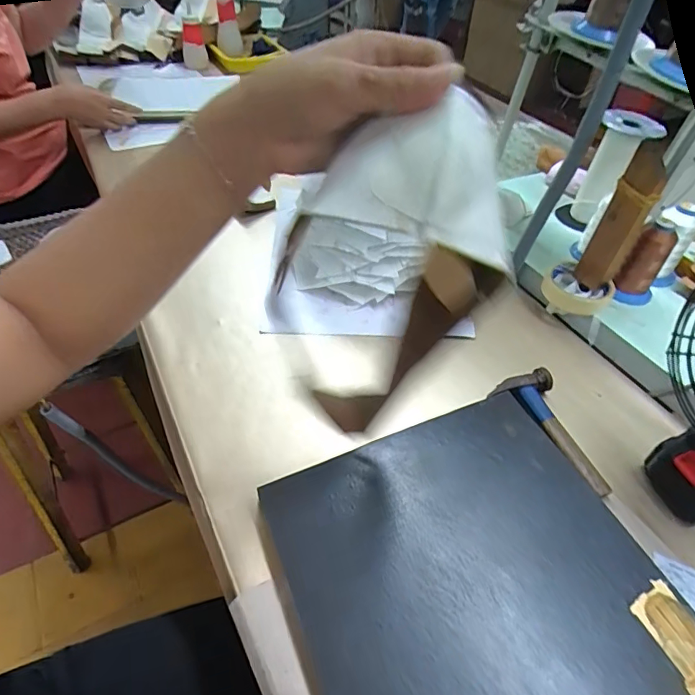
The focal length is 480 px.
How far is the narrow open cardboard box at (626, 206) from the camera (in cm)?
59.8
